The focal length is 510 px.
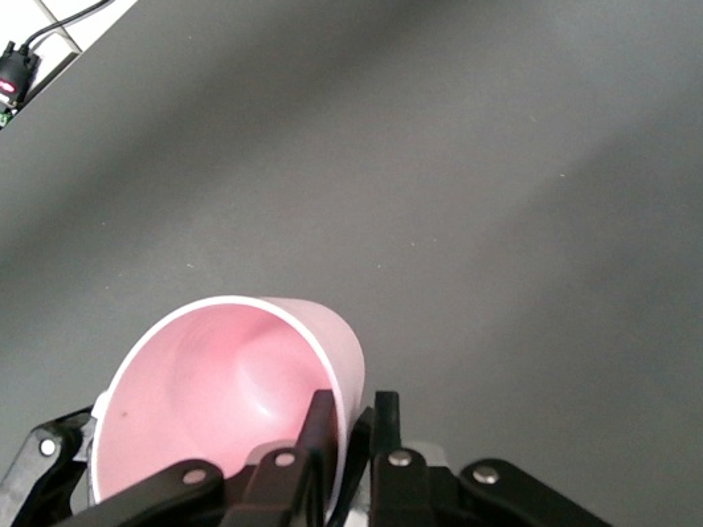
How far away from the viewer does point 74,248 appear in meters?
0.593

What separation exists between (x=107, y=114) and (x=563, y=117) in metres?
0.476

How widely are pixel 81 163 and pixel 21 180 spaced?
76 millimetres

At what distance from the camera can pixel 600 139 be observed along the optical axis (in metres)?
0.487

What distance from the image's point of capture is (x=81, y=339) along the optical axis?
614 millimetres

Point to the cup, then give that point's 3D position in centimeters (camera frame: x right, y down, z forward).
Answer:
(216,393), at (-5.3, 5.1, 20.5)

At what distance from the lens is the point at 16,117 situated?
57.4 centimetres

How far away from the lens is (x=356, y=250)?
0.545 meters

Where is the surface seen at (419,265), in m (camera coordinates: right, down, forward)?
(0.072, 0.002, 0.539)

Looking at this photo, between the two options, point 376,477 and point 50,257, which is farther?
point 50,257

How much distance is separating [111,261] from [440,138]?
1.273 feet

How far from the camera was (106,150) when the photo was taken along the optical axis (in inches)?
22.26

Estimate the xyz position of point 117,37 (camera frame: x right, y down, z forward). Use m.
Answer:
(-0.245, -0.237, 0.540)

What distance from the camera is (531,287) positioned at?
52.5 centimetres

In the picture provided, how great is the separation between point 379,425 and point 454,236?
1.332ft

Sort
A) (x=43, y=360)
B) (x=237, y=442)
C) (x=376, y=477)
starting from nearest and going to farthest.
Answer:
(x=376, y=477) → (x=237, y=442) → (x=43, y=360)

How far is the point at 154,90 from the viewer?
54.5 centimetres

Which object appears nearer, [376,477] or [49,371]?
[376,477]
